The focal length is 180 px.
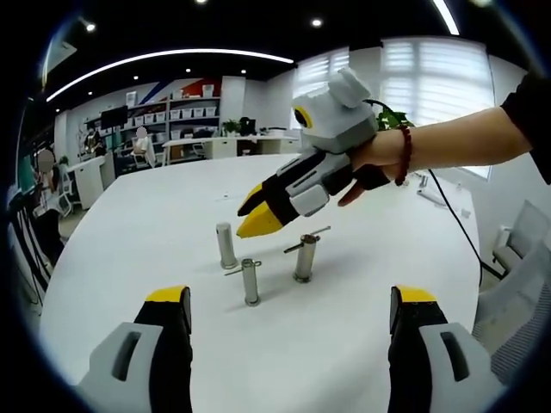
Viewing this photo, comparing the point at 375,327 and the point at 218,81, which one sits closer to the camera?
the point at 375,327

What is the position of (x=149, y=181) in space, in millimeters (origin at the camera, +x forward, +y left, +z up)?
(565, 541, 109)

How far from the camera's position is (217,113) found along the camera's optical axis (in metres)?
4.313

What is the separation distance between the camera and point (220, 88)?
4.155 m

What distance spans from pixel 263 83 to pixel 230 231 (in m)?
6.090

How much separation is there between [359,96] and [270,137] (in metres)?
3.295

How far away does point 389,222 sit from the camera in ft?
1.307

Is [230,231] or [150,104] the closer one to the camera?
[230,231]

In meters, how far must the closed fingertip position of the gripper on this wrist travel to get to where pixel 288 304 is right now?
0.093

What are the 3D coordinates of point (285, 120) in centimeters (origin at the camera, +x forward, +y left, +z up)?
(436.3, 2.9, 233.8)

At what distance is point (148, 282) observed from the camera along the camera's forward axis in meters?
0.182

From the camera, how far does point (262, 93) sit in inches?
192.18

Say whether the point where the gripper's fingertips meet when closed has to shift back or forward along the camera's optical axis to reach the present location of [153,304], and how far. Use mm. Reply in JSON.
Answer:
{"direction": "back", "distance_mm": 49}

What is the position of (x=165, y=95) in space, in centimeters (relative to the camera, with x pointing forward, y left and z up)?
(346.5, 333.4, 313.9)

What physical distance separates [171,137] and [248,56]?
298.1 cm

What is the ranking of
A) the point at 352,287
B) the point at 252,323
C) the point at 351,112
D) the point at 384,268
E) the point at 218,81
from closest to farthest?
the point at 351,112
the point at 252,323
the point at 352,287
the point at 384,268
the point at 218,81

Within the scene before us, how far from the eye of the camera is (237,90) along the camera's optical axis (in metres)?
4.415

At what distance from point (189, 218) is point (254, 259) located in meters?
0.188

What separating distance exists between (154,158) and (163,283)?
13.599ft

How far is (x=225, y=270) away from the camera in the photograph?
23.3cm

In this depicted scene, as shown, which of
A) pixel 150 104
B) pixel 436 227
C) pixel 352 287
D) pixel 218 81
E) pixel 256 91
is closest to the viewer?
pixel 352 287

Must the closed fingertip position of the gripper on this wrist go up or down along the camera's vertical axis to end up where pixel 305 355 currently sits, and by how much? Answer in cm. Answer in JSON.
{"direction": "down", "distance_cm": 8.1}

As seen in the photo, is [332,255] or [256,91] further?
[256,91]

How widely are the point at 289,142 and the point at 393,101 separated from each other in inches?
77.33

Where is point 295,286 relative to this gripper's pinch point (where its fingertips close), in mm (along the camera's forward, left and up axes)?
(104, -8, -39)

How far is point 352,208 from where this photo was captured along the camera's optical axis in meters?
0.456

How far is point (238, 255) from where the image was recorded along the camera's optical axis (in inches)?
10.40
